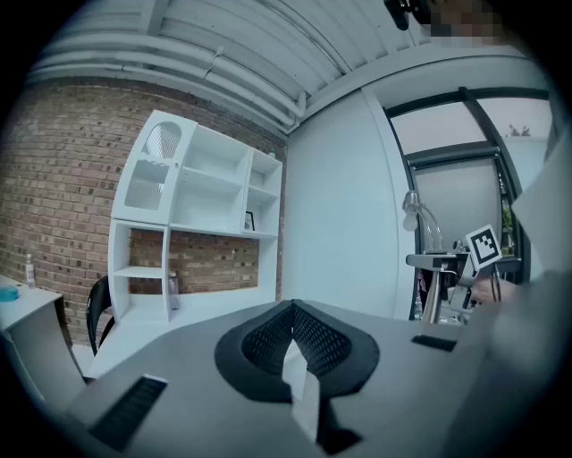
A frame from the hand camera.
**what depth is the lamp located at (x=411, y=201) at**
11.2 in

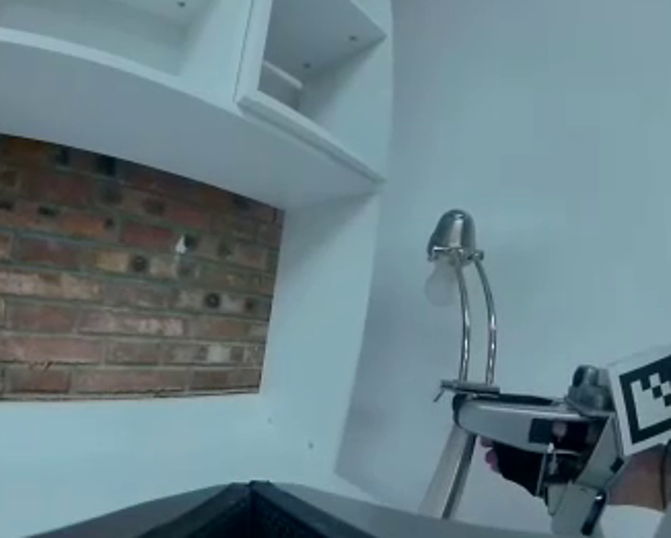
**what depth is point (x=147, y=186) at**
20.5 in

